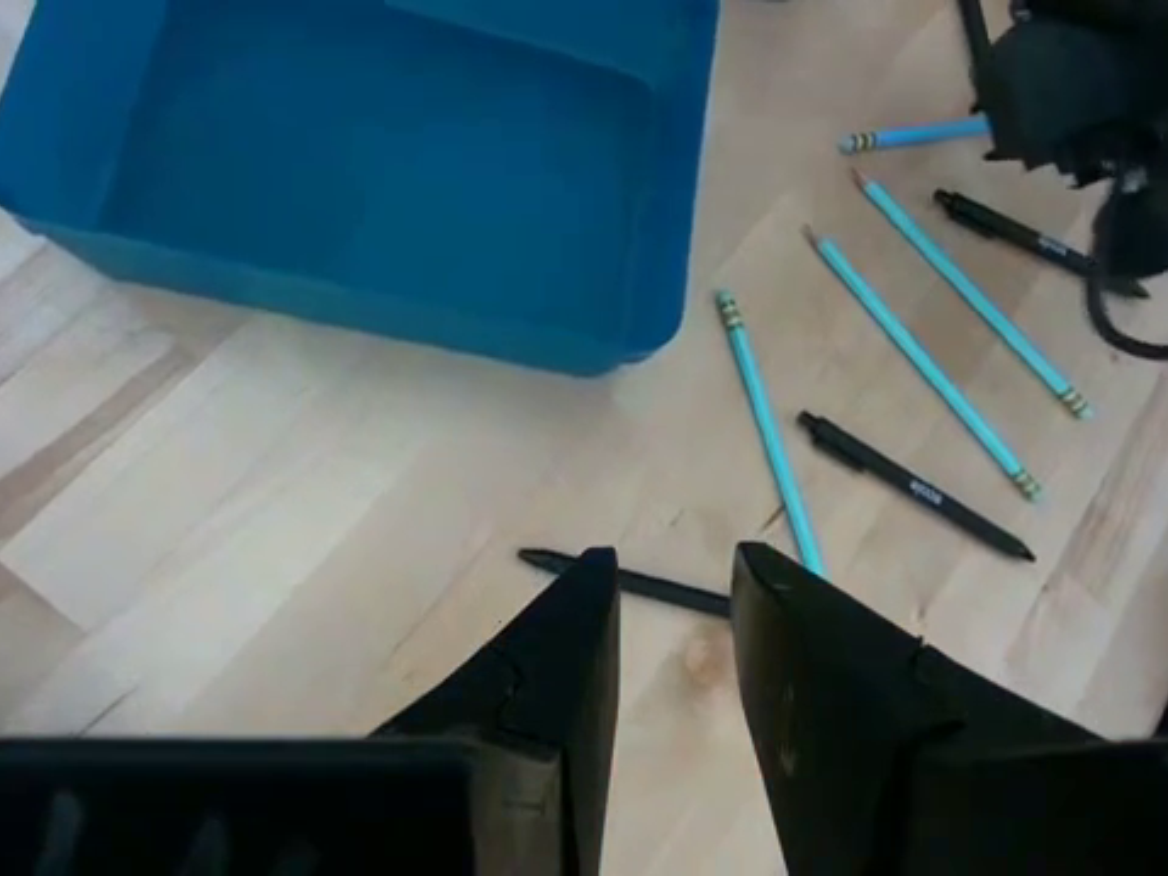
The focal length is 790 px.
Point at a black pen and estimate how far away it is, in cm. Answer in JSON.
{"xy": [835, 441], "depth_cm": 38.8}
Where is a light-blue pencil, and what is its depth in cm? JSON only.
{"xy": [867, 183], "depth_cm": 42.9}
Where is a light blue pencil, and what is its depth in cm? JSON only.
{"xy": [765, 422], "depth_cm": 38.4}
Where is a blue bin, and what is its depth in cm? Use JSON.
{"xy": [397, 169], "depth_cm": 37.0}
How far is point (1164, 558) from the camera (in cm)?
42.9
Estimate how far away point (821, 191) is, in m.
0.42
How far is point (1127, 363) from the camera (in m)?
0.45
